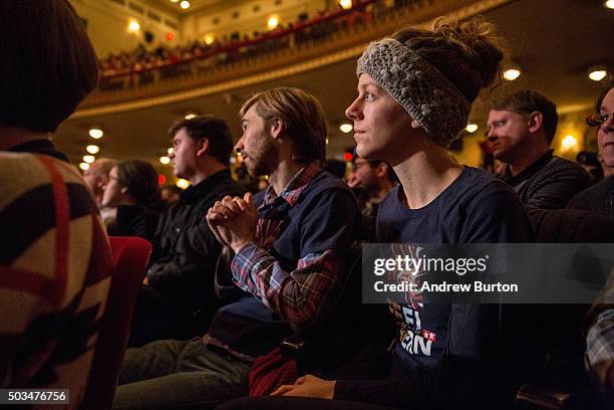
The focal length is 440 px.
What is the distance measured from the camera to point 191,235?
221 cm

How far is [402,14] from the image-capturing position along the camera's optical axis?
25.4ft

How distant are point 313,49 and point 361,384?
326 inches

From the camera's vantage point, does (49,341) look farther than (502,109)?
No

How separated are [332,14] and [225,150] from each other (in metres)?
7.16

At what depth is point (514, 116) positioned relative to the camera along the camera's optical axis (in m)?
2.70

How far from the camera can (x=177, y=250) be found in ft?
7.48

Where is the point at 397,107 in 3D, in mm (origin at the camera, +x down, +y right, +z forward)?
(-278, 258, 1250)

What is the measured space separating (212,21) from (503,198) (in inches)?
736

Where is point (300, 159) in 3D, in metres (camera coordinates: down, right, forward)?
(-0.18, -0.03, 1.78)

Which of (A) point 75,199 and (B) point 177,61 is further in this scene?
(B) point 177,61

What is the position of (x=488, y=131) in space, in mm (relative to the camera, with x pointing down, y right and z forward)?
(-468, 1150, 2791)

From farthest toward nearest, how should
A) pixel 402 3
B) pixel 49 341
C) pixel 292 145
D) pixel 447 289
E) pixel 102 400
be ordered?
pixel 402 3
pixel 292 145
pixel 447 289
pixel 102 400
pixel 49 341

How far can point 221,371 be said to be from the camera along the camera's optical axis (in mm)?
1504

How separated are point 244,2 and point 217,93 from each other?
28.4 ft

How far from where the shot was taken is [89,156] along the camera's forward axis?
14.4 metres

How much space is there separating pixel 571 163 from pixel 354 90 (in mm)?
6962

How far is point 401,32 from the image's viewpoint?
1282mm

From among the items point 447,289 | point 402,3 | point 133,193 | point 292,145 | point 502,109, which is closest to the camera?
point 447,289

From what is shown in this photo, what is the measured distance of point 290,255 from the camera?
4.91 feet

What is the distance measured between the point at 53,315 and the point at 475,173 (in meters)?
0.94

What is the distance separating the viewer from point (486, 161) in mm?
4406

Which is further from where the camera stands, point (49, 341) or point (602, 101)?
point (602, 101)
